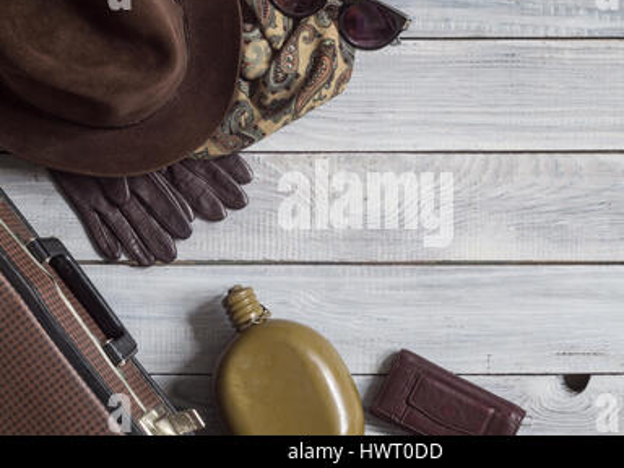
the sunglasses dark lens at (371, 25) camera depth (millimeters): 974
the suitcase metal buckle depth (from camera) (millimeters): 941
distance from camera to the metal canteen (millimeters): 976
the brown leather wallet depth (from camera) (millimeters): 1022
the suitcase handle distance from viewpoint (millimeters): 959
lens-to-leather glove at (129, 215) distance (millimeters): 1024
